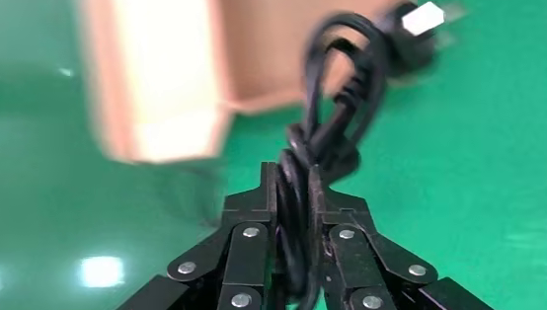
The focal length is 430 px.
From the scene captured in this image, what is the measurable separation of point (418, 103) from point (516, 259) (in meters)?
0.174

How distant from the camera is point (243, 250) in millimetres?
111

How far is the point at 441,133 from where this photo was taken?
0.418m

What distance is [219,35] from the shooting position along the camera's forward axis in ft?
1.490

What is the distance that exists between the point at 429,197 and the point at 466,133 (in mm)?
70

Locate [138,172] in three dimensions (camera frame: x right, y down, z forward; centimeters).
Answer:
(-17.7, 2.3, 56.0)

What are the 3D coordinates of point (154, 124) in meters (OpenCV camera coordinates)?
(-0.150, -0.037, 0.542)

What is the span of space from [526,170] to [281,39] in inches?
10.75

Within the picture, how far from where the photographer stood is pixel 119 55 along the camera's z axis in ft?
1.810

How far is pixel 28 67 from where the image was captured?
0.613 m

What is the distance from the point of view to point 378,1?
43.0 centimetres

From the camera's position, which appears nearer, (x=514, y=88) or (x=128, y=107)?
(x=514, y=88)

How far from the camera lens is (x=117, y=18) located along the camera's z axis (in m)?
0.548

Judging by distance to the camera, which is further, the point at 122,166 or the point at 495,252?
the point at 122,166

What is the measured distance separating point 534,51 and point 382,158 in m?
0.163

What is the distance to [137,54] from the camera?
0.542 metres

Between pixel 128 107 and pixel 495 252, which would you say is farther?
pixel 128 107

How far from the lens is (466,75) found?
16.04 inches

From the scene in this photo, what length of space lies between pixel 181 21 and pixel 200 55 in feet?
0.161

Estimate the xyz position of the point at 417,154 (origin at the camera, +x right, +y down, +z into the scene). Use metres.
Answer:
(0.142, 0.000, 0.428)

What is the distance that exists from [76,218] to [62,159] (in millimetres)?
87
